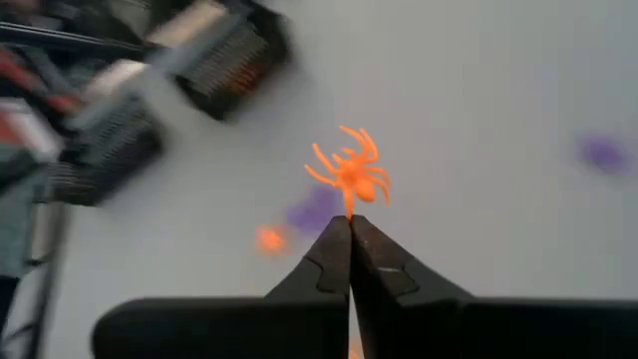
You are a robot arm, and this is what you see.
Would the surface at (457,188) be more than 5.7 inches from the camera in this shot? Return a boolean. true
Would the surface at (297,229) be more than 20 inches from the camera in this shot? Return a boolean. false
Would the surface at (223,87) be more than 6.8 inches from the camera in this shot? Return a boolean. true
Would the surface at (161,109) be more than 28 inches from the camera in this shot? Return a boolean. false
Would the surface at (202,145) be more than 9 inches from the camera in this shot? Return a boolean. true
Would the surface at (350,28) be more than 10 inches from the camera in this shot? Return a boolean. true
